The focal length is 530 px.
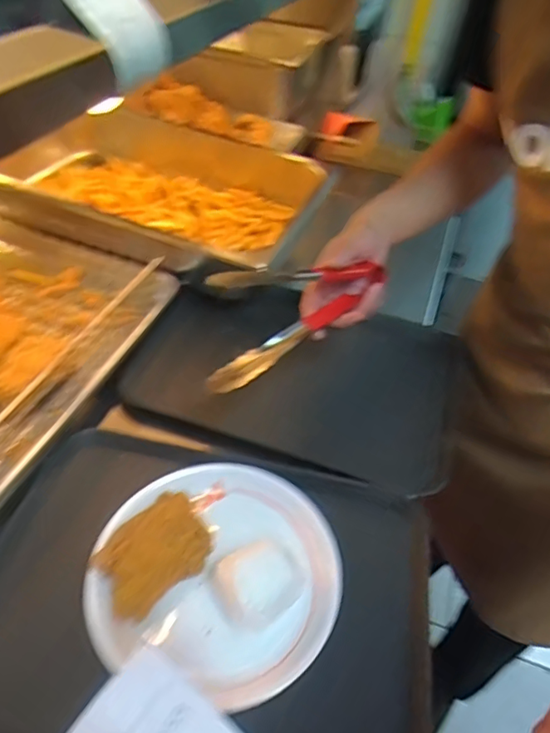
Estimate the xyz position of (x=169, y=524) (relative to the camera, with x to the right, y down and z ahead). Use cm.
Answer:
(-9.5, 14.3, 47.9)

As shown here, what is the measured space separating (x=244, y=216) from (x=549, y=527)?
25.40 inches

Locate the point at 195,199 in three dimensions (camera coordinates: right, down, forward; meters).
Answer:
(-0.133, -0.281, 0.892)

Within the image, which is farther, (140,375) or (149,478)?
(140,375)

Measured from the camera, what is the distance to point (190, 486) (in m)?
0.56

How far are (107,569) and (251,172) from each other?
0.68 meters

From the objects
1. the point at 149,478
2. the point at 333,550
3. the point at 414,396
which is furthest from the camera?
the point at 414,396

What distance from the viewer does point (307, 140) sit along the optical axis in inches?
45.13

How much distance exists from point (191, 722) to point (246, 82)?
1105mm

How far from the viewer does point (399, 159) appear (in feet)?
3.81

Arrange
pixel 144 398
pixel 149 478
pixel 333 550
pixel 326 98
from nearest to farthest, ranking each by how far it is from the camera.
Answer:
pixel 333 550 → pixel 149 478 → pixel 144 398 → pixel 326 98

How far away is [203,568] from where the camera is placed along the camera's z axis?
19.25 inches

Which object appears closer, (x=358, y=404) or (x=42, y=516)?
(x=42, y=516)

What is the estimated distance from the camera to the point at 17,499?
52.8 centimetres

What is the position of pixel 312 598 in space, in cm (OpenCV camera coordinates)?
(3.5, 21.2, 48.5)

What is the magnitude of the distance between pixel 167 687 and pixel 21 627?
225 mm

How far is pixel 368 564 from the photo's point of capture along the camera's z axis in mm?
564

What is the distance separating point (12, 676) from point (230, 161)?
2.543 feet

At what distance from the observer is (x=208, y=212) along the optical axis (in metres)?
0.88

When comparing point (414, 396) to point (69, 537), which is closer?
point (69, 537)

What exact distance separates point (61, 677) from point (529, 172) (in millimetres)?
652

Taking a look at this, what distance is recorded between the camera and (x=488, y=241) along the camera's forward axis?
156.6 cm

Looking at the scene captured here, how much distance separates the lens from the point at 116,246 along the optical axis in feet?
2.37
